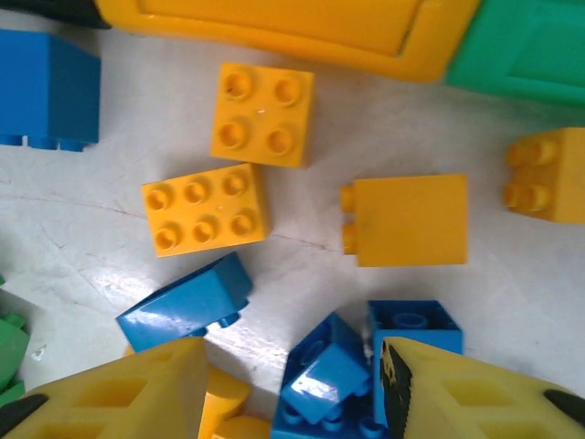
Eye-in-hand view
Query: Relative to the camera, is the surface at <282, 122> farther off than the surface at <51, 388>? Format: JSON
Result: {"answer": true}
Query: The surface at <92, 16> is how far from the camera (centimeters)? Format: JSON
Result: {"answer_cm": 13.0}
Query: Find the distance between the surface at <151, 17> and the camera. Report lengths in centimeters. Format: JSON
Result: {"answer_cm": 12.3}
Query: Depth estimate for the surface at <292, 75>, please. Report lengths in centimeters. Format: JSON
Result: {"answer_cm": 11.6}
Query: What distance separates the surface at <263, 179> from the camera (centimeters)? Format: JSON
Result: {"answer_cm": 16.1}
